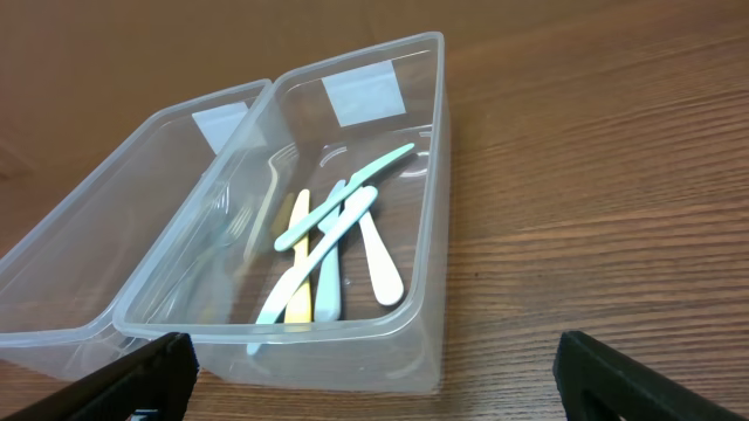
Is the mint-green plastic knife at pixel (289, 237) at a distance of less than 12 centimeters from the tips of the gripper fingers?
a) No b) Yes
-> a
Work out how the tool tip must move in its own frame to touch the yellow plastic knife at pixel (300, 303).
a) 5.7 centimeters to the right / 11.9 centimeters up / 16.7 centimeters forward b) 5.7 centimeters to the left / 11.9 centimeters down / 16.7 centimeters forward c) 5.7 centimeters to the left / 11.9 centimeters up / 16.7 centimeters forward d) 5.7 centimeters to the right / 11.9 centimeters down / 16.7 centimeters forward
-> b
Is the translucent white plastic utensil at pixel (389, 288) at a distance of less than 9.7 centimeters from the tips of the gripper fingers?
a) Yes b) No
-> b
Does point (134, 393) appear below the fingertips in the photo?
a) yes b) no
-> a
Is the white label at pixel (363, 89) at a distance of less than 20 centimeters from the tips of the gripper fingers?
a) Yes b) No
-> b
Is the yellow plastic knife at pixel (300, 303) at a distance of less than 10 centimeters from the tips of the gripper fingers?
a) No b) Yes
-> a
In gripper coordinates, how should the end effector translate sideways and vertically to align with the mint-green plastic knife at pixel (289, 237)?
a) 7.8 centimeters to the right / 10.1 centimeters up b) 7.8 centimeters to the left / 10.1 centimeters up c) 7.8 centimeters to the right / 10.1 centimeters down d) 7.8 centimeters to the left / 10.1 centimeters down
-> d
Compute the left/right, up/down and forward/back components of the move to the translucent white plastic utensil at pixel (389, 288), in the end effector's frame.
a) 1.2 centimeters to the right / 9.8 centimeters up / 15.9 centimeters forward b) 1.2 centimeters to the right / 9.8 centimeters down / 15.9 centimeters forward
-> b
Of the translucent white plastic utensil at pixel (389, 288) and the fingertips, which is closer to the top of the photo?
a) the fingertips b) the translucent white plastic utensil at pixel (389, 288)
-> b
